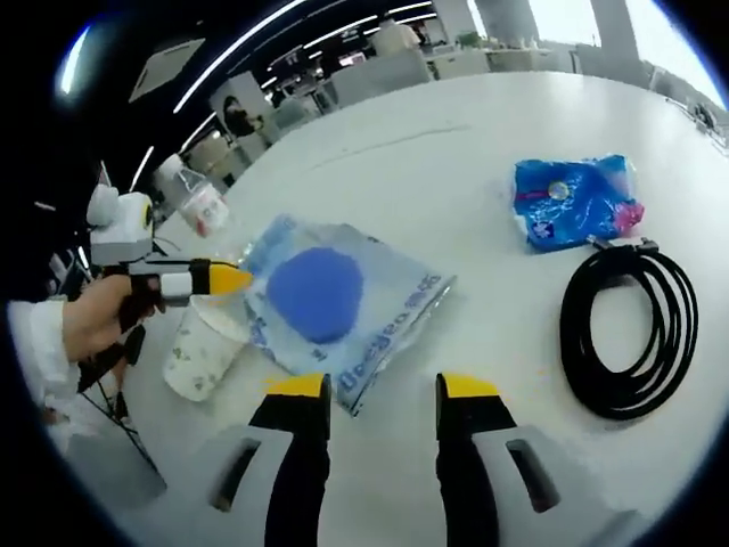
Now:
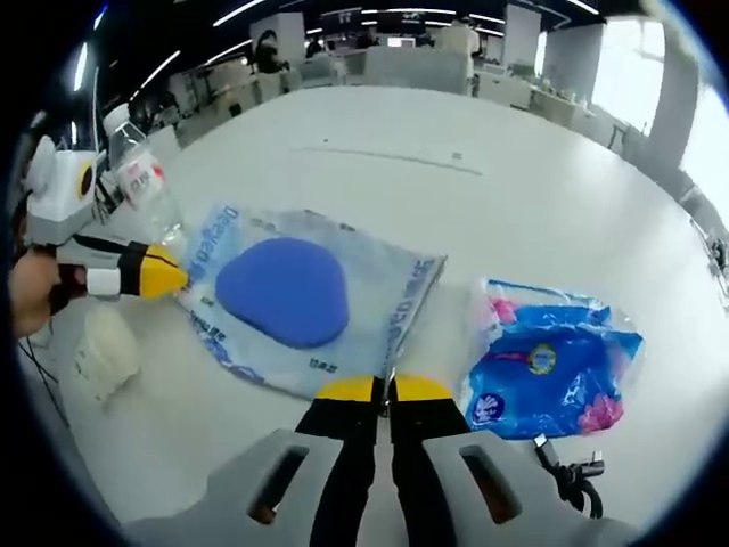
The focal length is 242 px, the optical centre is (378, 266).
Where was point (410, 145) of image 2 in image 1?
[409, 128]
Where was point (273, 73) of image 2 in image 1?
[251, 133]
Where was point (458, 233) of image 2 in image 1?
[470, 160]
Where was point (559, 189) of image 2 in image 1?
[531, 113]
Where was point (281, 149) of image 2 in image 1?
[309, 169]
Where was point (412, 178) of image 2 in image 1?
[422, 145]
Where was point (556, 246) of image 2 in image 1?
[542, 144]
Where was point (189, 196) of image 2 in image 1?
[244, 228]
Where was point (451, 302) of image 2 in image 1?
[485, 192]
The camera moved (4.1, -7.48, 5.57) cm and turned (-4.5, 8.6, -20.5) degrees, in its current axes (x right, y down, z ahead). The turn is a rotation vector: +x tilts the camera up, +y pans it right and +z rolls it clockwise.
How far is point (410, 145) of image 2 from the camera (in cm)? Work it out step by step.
In image 1: (409, 128)
Lens distortion: too large to triangulate
Depth ~ 31.2 cm
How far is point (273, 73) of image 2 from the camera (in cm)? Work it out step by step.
In image 1: (251, 133)
Lens distortion: too large to triangulate
Depth ~ 227.4 cm
